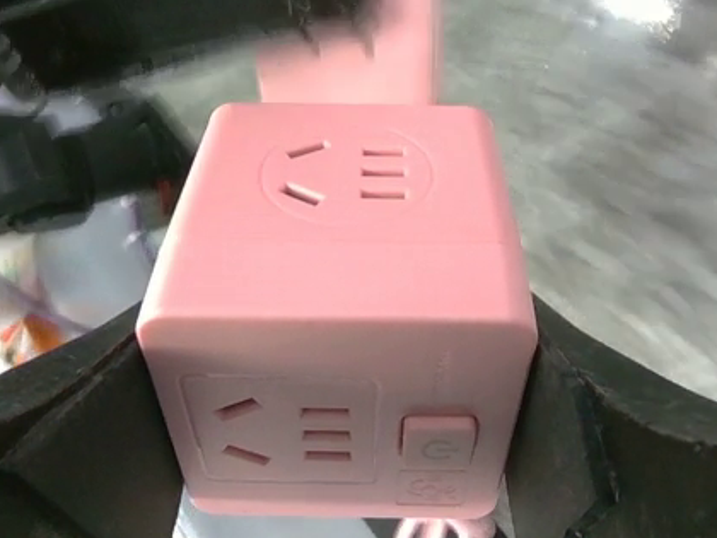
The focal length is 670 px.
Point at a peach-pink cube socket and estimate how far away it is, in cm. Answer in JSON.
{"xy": [337, 328], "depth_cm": 9.4}
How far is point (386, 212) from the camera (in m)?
0.11
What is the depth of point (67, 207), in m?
0.48
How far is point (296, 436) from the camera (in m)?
0.11
